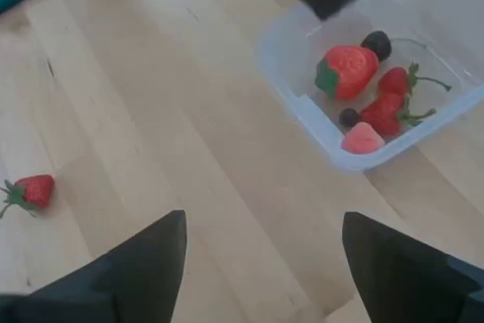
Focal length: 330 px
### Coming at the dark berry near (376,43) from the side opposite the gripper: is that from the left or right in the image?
right

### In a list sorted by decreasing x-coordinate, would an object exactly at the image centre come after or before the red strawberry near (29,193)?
before

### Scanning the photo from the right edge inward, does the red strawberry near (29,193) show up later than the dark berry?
yes

